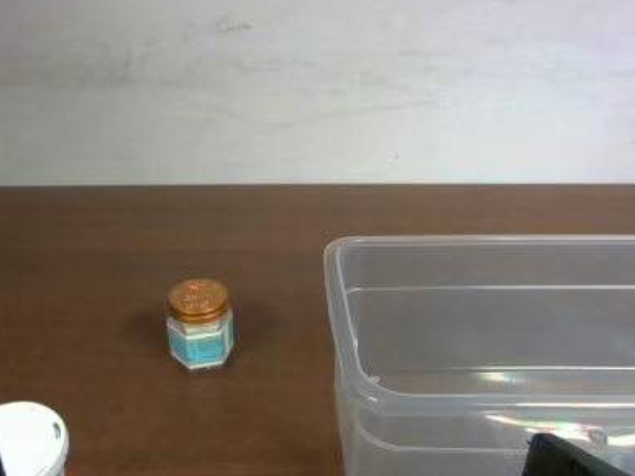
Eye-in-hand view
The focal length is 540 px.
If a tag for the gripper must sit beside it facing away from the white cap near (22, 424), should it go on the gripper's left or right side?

Right.

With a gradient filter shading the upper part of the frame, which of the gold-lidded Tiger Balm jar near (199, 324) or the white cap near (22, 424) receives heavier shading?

The gold-lidded Tiger Balm jar.

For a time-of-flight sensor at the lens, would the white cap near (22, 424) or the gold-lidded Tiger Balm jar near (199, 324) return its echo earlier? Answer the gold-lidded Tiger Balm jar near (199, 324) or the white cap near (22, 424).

The white cap.

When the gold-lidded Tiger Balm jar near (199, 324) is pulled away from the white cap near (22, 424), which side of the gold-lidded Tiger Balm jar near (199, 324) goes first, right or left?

Right.

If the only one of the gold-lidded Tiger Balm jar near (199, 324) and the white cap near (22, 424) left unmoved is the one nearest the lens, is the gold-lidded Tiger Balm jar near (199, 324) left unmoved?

No.

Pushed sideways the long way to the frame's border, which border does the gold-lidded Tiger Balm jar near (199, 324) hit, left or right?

Right.

